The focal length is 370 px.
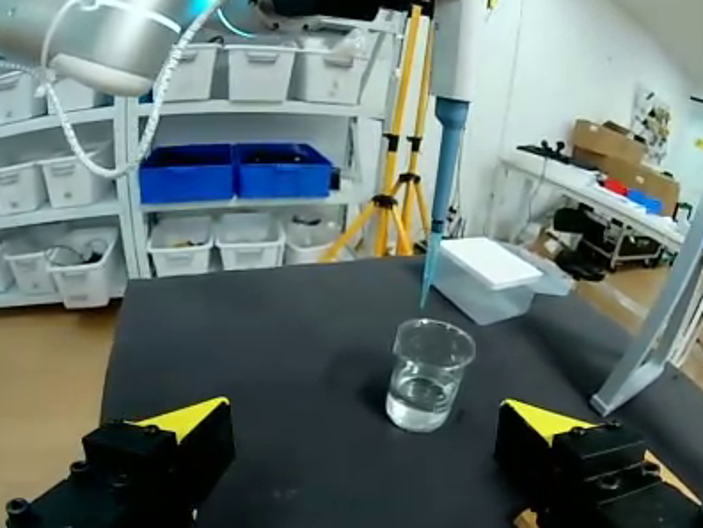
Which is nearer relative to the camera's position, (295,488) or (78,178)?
(295,488)

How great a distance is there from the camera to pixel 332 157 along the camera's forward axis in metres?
2.207

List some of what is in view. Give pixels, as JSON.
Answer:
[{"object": "beaker", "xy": [428, 372]}]

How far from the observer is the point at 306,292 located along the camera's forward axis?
49.6cm

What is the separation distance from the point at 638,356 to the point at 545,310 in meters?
0.215

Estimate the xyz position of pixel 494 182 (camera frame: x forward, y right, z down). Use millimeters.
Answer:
(2749, 1116, -648)

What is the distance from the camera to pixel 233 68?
1.272 m

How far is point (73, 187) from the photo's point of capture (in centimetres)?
128.1

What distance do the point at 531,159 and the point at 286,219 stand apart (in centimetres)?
154.2

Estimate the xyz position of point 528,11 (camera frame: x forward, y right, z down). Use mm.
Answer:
(2170, 1329, -1961)

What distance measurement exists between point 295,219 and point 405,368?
6.121ft

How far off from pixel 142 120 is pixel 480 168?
2276 millimetres

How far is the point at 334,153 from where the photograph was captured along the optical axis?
7.232 ft

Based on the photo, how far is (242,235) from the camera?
6.099 ft

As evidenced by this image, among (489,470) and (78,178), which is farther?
(78,178)

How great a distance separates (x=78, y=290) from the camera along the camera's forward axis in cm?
134.3

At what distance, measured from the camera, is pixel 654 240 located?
2.802 m

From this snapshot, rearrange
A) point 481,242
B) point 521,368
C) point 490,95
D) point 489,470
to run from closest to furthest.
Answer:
point 489,470 < point 521,368 < point 481,242 < point 490,95
